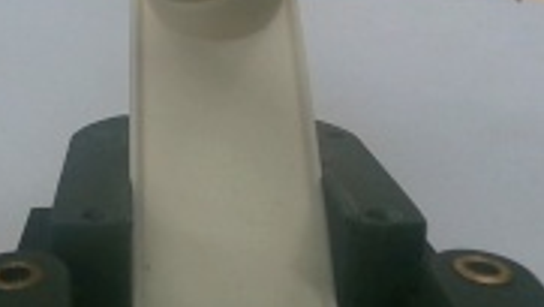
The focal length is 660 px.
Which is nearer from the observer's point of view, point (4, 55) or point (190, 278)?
point (190, 278)

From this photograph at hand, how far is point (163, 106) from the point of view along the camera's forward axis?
9.1 cm

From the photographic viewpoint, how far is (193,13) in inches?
3.80

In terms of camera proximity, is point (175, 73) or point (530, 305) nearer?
point (530, 305)

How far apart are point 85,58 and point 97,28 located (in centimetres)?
2.7

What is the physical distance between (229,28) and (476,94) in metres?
0.239

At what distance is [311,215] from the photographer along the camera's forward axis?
0.086 metres

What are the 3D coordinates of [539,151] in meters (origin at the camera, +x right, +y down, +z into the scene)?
(0.108, 0.000, 0.290)

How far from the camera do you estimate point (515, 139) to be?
295 mm

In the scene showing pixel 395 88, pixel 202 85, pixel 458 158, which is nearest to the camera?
pixel 202 85

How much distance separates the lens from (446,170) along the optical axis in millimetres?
282

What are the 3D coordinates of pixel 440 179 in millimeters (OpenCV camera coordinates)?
(66, 11, 278)

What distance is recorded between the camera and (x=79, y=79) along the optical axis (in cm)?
32.0

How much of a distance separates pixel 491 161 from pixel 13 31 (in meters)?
0.252

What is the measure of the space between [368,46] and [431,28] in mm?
36

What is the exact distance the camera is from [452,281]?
0.246 feet

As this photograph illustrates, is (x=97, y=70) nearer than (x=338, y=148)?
No

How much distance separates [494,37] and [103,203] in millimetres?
302

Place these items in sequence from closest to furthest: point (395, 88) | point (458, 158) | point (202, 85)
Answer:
point (202, 85) < point (458, 158) < point (395, 88)

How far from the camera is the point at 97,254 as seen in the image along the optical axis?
0.077 metres

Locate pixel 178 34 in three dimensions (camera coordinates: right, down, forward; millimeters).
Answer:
(-14, -18, 98)

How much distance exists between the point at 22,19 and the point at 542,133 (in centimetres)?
27.0

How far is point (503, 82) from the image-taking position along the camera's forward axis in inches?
12.67
